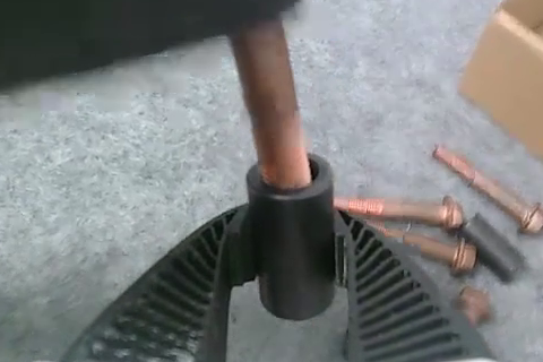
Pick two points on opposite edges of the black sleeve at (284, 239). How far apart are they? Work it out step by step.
Physical span ~ 2.0 cm
Opposite edges: (252, 241), (335, 236)
Apparent span = sqrt((335 - 252)**2 + (241 - 236)**2) = 83 px
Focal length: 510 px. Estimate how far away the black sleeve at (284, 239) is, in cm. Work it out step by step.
Distance from the camera = focal length * physical span / apparent span = 510 * 2.0 / 83 = 12.3 cm
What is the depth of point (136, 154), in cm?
29.5
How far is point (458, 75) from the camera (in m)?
0.37
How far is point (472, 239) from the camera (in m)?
0.28
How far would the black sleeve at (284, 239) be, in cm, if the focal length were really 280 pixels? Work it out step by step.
Distance from the camera = focal length * physical span / apparent span = 280 * 2.0 / 83 = 6.7 cm
